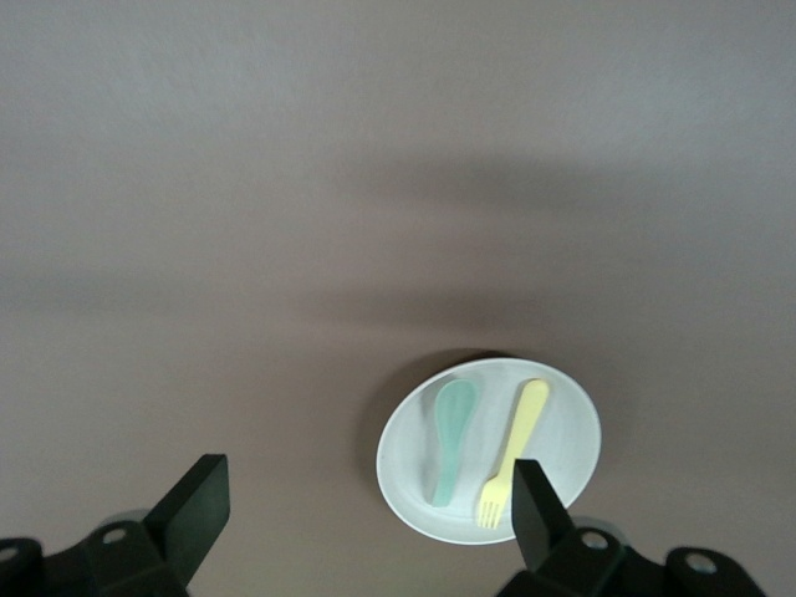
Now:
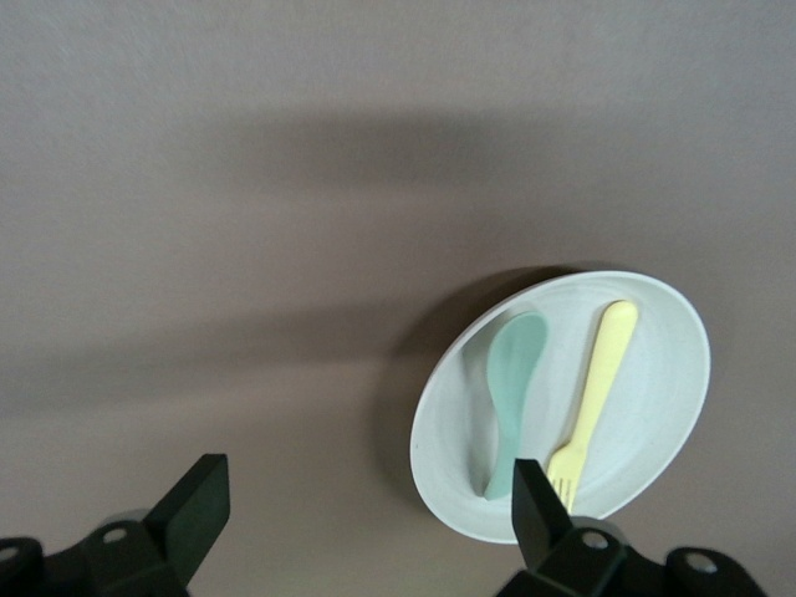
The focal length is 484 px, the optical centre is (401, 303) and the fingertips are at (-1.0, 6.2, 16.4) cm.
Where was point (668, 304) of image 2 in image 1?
[569, 388]
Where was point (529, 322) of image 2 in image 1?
[465, 385]
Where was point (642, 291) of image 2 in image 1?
[553, 376]
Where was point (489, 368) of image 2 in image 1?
[436, 412]
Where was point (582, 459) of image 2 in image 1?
[507, 490]
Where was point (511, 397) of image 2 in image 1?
[452, 435]
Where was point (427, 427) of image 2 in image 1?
[390, 445]
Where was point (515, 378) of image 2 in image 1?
[456, 422]
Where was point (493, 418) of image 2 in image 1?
[439, 448]
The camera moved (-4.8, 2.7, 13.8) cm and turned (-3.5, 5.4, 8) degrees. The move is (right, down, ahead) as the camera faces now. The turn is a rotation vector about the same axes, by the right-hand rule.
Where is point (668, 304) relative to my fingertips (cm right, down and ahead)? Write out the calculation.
In image 1: (569, 388)
Lens distortion: small
Corrected for the turn = (569, 388) rotated by (3.5, -5.4, -8) degrees = (526, 336)
Disparity in x = 526 - 668 = -142 px
Pixels from centre = 526 - 401 = 125 px
Depth = (focal length * move right - pixels from centre * move ahead) / disparity = (484 * (-4.8) - 125 * 13.8) / (-142) = (-2323.2 - 1725) / (-142) = -4048.2 / (-142) = 28.5 cm
Right of the camera ≈ 15.9 cm
Down from the camera ≈ 0.0 cm
From the fingertips = (right, down, depth) - fingertips = (15.9, 0.0, 28.5) - (-1.0, 6.2, 16.4) = (16.9, -6.2, 12.1) cm
Is that point where the fingertips would close? no
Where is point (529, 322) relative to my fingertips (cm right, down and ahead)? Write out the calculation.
In image 1: (465, 385)
Lens distortion: small
Corrected for the turn = (465, 385) rotated by (3.5, -5.4, -8) degrees = (427, 348)
Disparity in x = 427 - 529 = -102 px
Pixels from centre = 427 - 401 = 26 px
Depth = (focal length * move right - pixels from centre * move ahead) / disparity = (484 * (-4.8) - 26 * 13.8) / (-102) = (-2323.2 - 358.8) / (-102) = -2682 / (-102) = 26.3 cm
Right of the camera = (x - centre x) * depth / focal length = (529 - 401) * 26.3 / 484 = 7.0 cm
Down from the camera = (y - centre y) * depth / focal length = (322 - 303) * 26.3 / 484 = 1.0 cm
From the fingertips = (right, down, depth) - fingertips = (7.0, 1.0, 26.3) - (-1.0, 6.2, 16.4) = (8.0, -5.2, 9.9) cm
Is that point where the fingertips would close? no
